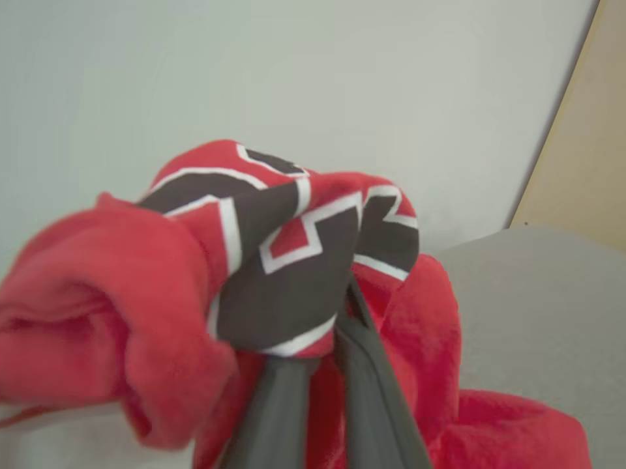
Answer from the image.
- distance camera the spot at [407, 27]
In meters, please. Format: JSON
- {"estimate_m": 0.527}
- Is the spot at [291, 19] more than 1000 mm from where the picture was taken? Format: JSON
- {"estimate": false}
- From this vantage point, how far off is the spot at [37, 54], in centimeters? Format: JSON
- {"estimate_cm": 34.1}
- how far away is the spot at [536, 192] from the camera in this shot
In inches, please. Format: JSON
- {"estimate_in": 34.9}
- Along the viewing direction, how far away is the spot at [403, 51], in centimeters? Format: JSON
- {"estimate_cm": 54.3}
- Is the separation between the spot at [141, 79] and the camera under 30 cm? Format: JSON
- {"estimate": false}
